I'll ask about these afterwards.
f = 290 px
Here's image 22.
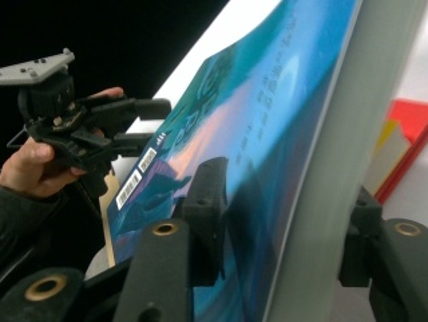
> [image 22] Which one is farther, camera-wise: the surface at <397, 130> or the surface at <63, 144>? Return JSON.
{"estimate": "surface at <63, 144>"}
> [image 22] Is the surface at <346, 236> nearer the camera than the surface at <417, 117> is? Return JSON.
{"estimate": true}
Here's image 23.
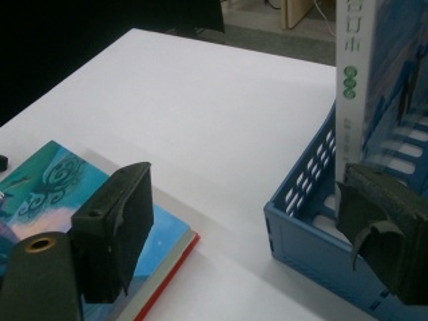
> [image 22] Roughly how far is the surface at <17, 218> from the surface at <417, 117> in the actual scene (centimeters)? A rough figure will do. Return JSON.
{"estimate_cm": 39}
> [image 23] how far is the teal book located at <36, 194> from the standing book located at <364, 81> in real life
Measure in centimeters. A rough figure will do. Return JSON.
{"estimate_cm": 33}
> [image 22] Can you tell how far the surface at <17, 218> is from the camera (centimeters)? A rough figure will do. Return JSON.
{"estimate_cm": 34}
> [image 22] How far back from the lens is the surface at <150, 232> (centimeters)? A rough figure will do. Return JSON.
{"estimate_cm": 7}
